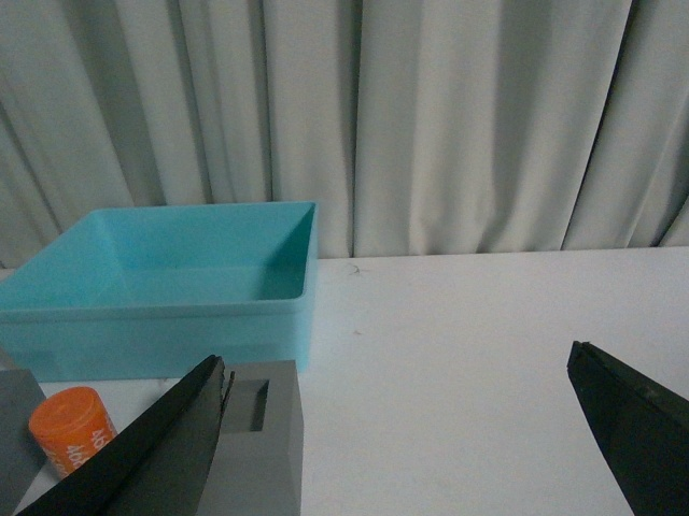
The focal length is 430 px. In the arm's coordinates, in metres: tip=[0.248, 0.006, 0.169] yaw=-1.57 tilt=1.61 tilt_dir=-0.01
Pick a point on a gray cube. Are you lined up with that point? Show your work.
Gray cube: pixel (254, 477)
Going straight down, the gripper lands: below the picture
Offset right in the picture ≈ -0.074 m
Offset up in the picture ≈ 0.105 m
Picture right, in the arm's axes = (cos(yaw), sin(yaw)) = (cos(-1.57), sin(-1.57)) = (0.001, -1.000)
Picture up, in the arm's axes = (-sin(yaw), cos(yaw)) = (1.000, 0.001)
Move = offset right × picture right + offset up × picture up = -0.074 × (0.001, -1.000) + 0.105 × (1.000, 0.001) = (0.105, 0.074) m
Target = tip + move = (0.248, 0.006) + (0.105, 0.074) = (0.353, 0.080) m
Distance to move = √(0.105² + 0.074²) = 0.128 m
Lined up (within 0.02 m)? 0.128 ≥ 0.02, so no
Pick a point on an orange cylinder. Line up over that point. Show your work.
Orange cylinder: pixel (70, 425)
Going straight down, the gripper lands: below the picture
Offset right in the picture ≈ -0.211 m
Offset up in the picture ≈ 0.138 m
Picture right, in the arm's axes = (cos(yaw), sin(yaw)) = (cos(-1.57), sin(-1.57)) = (0.001, -1.000)
Picture up, in the arm's axes = (-sin(yaw), cos(yaw)) = (1.000, 0.001)
Move = offset right × picture right + offset up × picture up = -0.211 × (0.001, -1.000) + 0.138 × (1.000, 0.001) = (0.138, 0.211) m
Target = tip + move = (0.248, 0.006) + (0.138, 0.211) = (0.386, 0.217) m
Distance to move = √(0.138² + 0.211²) = 0.252 m
Lined up to begin with (within 0.02 m)? 0.252 ≥ 0.02, so no
